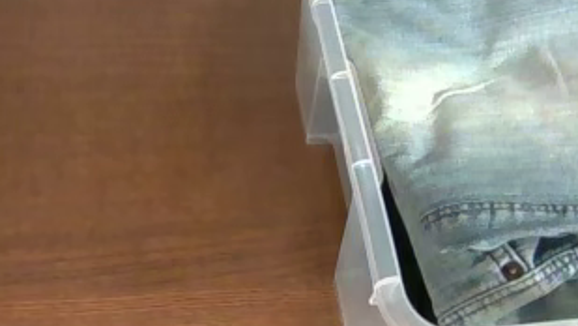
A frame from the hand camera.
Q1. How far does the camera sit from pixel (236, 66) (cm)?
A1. 47.6 cm.

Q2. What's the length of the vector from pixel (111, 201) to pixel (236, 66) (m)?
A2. 0.147 m.

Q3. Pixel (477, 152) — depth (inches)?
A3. 12.3 in.

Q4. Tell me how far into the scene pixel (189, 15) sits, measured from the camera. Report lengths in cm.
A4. 49.9 cm.

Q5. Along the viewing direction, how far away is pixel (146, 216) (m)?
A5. 0.396 m.

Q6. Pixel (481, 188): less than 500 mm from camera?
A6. Yes.

